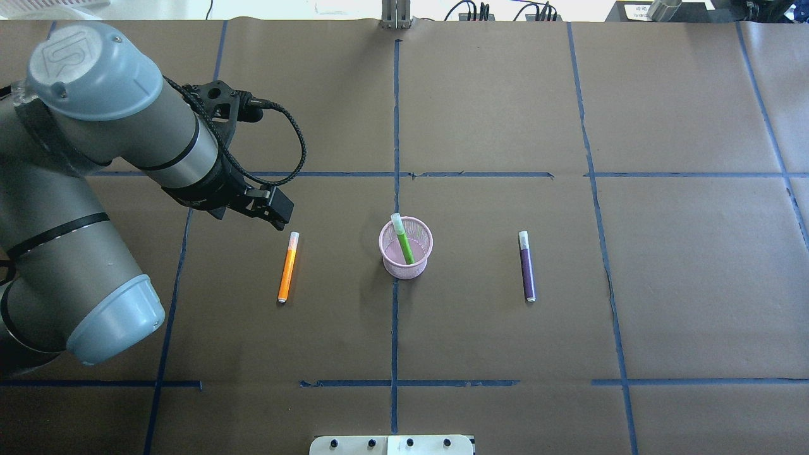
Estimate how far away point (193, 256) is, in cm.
83.0
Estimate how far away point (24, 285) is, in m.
0.349
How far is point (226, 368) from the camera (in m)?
0.763
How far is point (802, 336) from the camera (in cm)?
79.0
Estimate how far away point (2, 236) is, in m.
0.336
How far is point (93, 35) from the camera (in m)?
0.320
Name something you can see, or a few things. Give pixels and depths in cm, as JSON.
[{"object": "green highlighter pen", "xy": [396, 220], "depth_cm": 75.4}, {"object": "white red plastic basket", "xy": [9, 9], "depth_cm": 114.1}, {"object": "aluminium frame post", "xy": [395, 14], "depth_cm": 99.2}, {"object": "orange highlighter pen", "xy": [293, 241], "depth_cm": 84.1}, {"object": "purple highlighter pen", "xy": [528, 270], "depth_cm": 81.6}, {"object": "steel cup", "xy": [660, 11], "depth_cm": 106.7}]
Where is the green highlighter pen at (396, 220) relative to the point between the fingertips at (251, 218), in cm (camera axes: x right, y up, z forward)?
20.1, -0.1, 13.5
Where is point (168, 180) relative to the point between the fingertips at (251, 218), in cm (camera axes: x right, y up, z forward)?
-1.3, 3.3, -19.1
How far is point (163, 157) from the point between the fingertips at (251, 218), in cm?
23.0
